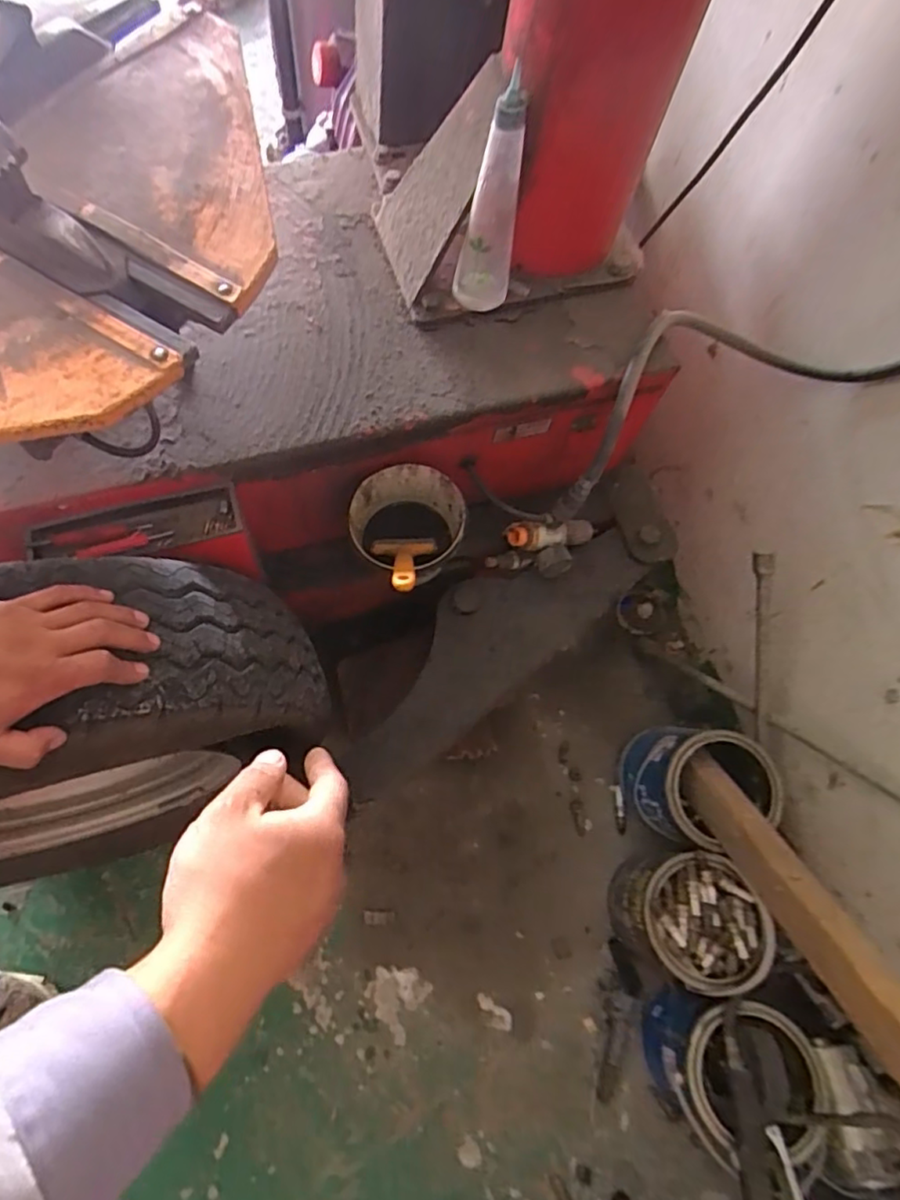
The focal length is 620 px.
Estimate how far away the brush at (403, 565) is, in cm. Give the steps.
Opposite edges: (370, 549), (435, 549)
Real span across the line of sight ≈ 7.0 cm
Span in pixels = 435 − 370 = 65 px
Depth = focal length × real span / span in pixels = 620 × 7.0 / 65 = 66.8 cm
